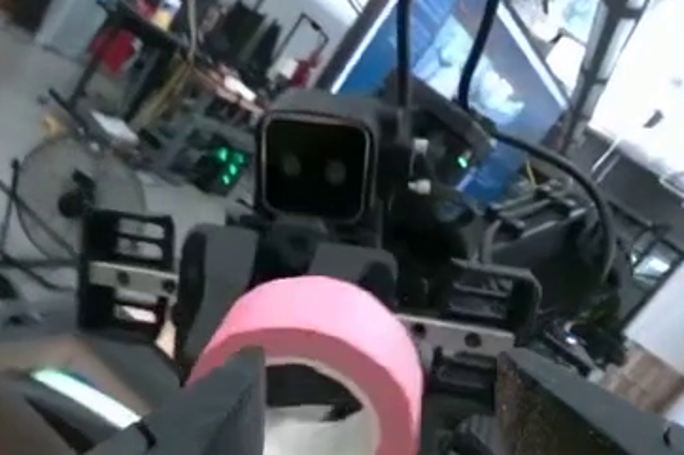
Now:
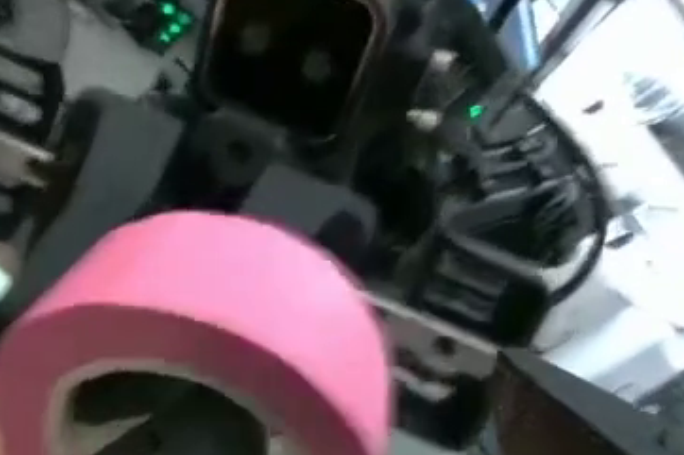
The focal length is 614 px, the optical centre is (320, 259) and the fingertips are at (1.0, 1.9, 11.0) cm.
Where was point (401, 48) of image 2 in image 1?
[390, 145]
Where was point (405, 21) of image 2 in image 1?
[387, 128]
